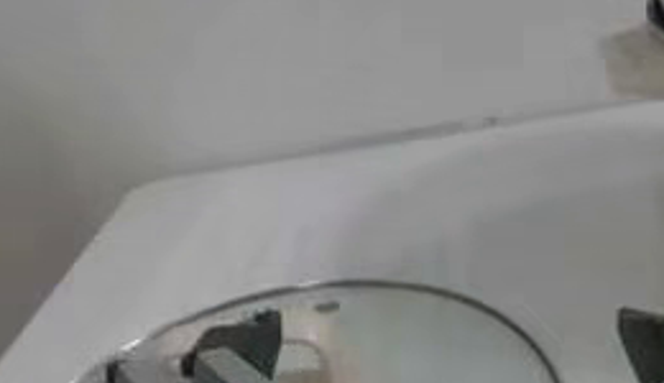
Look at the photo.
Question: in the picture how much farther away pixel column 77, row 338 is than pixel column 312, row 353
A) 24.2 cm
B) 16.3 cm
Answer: B) 16.3 cm

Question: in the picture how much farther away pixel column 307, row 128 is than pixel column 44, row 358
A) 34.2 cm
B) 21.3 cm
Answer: B) 21.3 cm

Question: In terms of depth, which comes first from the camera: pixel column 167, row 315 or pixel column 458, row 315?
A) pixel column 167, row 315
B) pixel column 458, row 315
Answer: B) pixel column 458, row 315

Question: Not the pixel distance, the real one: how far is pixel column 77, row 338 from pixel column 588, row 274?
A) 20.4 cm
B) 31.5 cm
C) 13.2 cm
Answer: B) 31.5 cm

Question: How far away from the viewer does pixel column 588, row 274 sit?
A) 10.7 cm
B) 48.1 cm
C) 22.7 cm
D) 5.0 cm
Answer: B) 48.1 cm

